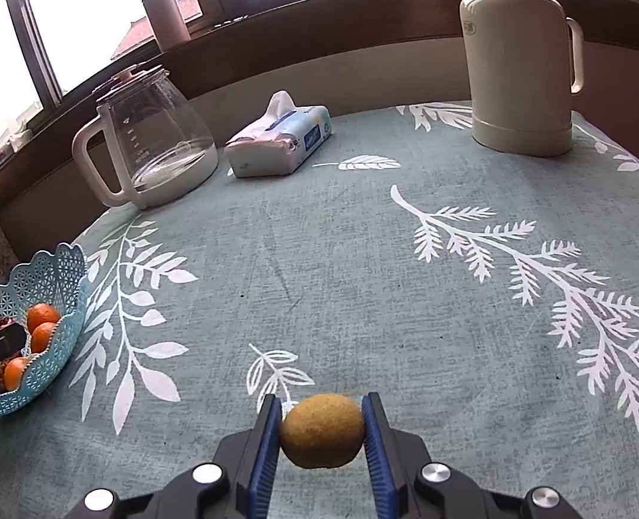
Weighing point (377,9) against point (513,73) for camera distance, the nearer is point (513,73).
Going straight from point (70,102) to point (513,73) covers 996 millimetres.
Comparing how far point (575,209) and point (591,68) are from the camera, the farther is point (591,68).
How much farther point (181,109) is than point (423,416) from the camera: 312 millimetres.
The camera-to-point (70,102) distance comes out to 749 millimetres.
